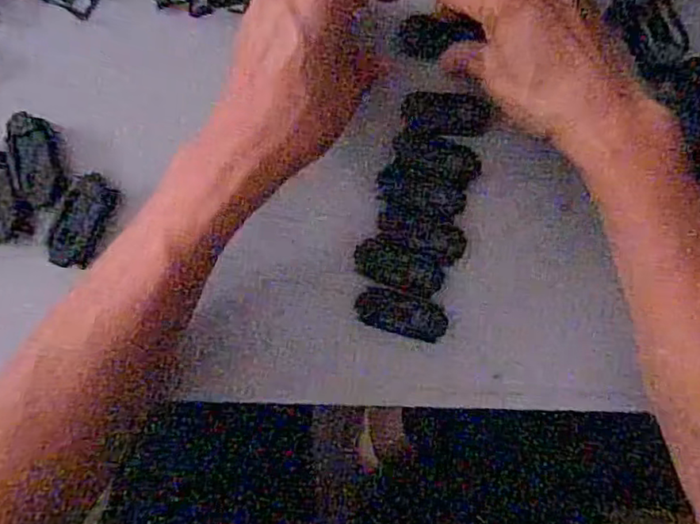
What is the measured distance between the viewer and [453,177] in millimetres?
340

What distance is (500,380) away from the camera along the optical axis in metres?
0.346

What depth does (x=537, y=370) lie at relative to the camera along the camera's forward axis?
0.342 metres

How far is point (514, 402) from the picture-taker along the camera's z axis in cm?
34.4

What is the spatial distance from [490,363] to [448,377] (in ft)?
0.084

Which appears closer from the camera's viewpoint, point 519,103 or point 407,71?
point 519,103

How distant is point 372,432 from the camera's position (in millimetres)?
345

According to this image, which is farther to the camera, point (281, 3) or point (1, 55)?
point (1, 55)

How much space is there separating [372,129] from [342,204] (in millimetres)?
44

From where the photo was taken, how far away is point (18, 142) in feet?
1.101

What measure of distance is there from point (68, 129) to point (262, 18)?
0.131 m

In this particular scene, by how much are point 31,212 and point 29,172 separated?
0.021 metres

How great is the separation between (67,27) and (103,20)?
1.9 cm

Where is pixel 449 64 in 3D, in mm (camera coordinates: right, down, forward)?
(55, -109, 332)

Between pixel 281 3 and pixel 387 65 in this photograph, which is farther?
pixel 387 65

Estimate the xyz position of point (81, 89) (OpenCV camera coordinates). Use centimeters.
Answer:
(-14.4, -9.4, 34.2)

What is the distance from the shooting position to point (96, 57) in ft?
1.137

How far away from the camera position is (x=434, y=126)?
0.336 m

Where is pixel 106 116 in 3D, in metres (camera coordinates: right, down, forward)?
(-0.131, -0.079, 0.343)

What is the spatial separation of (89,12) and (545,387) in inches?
13.06

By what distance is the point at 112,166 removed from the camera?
0.343m
